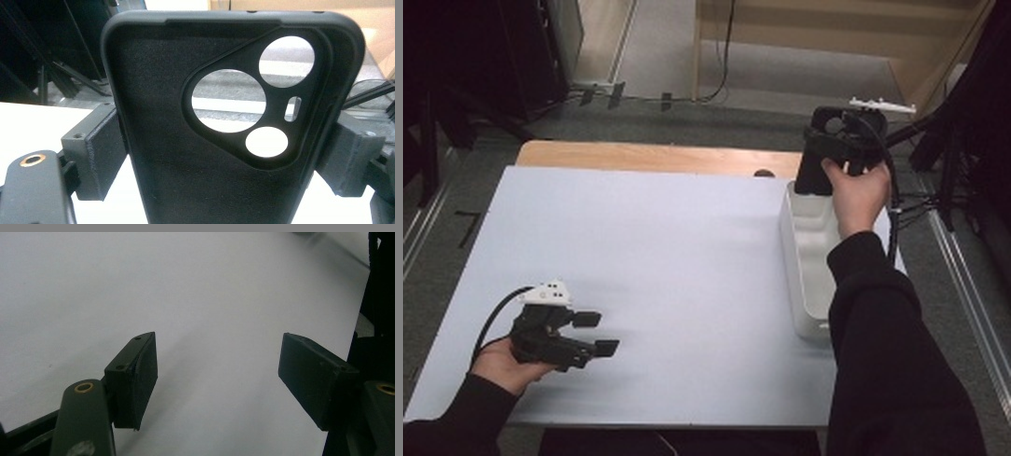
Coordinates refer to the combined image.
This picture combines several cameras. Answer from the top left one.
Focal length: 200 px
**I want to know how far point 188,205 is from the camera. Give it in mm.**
102 mm

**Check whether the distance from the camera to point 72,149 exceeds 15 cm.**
no

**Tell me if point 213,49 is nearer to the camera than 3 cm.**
no

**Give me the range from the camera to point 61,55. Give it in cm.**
128.1 cm

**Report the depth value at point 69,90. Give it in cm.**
141.6 cm

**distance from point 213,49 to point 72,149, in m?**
0.058 m

